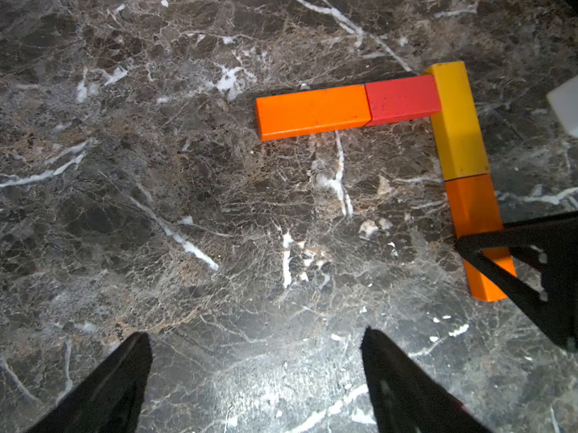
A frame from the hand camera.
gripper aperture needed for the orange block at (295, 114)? About 32 mm.
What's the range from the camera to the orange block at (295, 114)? Approximately 202 mm.
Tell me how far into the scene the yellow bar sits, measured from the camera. Roughly 209 mm.
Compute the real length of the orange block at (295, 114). That's around 89 mm.
